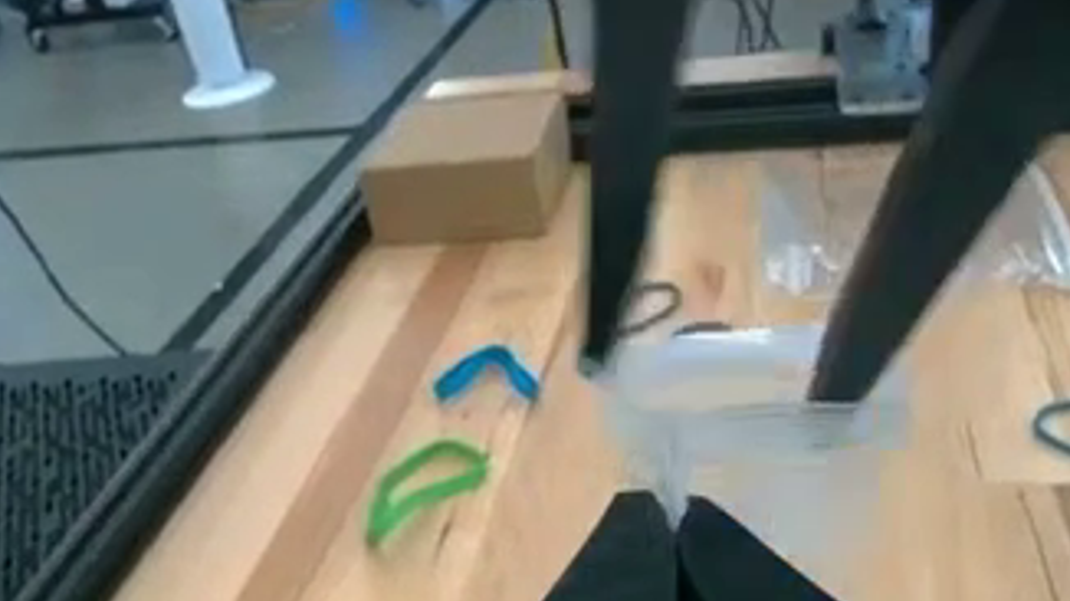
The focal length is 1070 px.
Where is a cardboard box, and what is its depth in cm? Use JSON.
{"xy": [467, 175], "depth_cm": 60.2}
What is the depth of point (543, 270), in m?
0.582
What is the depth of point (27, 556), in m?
0.678
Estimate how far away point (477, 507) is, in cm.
42.5
